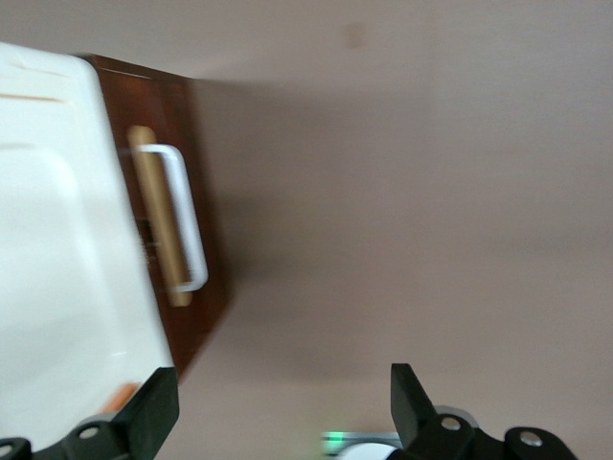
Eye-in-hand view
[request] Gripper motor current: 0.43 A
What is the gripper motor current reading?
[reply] 0.43 A
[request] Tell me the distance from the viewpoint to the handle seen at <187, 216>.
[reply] 0.407m
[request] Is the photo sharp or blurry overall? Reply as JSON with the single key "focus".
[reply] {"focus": "blurry"}
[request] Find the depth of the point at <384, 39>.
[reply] 0.467m
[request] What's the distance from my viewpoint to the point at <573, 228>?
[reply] 0.510m
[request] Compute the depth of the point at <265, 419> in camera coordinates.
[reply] 0.689m
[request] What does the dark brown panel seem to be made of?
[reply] Wood, or something wood-like
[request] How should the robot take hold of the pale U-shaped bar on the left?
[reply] Close the fingers gently around the middle of the bar and pull steadily without twisting.
